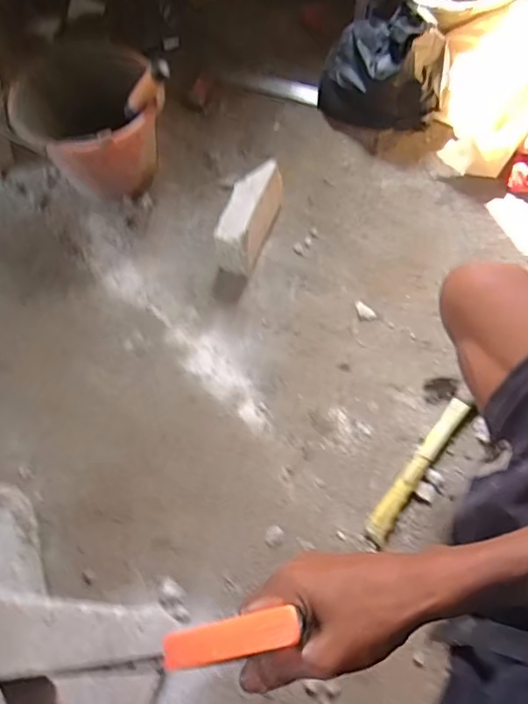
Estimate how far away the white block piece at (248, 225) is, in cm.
91.0
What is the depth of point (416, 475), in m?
0.721
